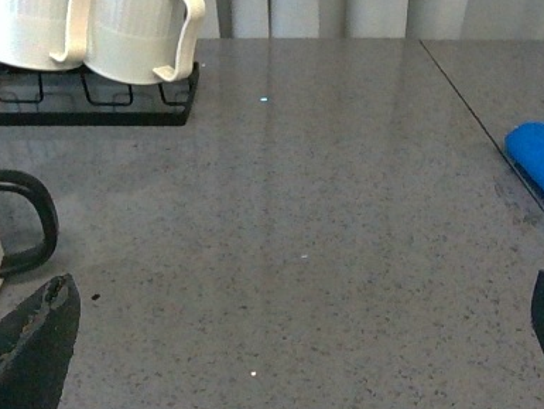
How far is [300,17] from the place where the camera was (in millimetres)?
706

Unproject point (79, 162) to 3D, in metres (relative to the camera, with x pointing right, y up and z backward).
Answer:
(-0.155, 0.034, -0.444)

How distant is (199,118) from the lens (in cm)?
51.6

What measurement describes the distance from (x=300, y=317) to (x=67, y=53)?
0.921ft

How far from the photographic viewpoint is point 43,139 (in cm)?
47.5

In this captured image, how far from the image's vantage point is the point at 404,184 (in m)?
0.426

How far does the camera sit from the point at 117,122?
501mm

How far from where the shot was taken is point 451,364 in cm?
28.8

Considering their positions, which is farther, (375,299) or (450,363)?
(375,299)

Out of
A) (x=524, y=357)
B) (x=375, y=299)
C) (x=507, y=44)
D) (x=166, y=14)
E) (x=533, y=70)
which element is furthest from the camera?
(x=507, y=44)

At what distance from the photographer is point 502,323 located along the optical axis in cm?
31.3

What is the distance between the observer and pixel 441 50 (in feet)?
2.223

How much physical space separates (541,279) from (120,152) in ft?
1.311

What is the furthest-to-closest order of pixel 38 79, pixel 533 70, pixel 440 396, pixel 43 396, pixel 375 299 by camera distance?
pixel 533 70
pixel 38 79
pixel 375 299
pixel 440 396
pixel 43 396

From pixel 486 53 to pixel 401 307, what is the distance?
0.461 metres

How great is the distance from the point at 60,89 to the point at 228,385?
1.304ft

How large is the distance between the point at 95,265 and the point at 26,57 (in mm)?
205

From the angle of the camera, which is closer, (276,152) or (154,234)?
(154,234)

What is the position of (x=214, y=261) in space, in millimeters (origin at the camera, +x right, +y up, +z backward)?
(-36, -34, -349)

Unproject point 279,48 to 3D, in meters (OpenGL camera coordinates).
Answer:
(0.008, 0.189, -0.673)

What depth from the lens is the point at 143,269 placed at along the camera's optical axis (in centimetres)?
33.9

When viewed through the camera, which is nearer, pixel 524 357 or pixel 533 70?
pixel 524 357

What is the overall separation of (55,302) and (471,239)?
325 mm
